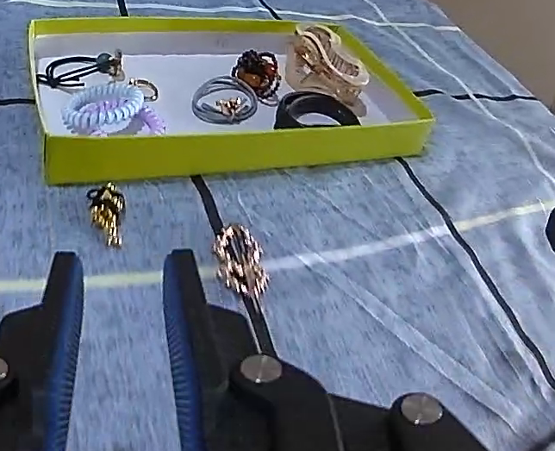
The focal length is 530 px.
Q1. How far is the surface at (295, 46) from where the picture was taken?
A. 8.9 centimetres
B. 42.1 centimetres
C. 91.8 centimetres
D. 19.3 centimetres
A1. B.

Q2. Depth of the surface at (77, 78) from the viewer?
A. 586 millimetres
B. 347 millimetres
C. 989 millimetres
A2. B.

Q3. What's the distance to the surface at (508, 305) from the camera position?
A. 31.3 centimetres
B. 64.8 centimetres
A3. A.

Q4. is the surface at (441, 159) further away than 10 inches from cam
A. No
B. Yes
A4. B.

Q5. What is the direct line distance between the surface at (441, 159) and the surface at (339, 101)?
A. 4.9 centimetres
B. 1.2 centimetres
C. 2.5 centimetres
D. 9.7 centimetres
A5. D.

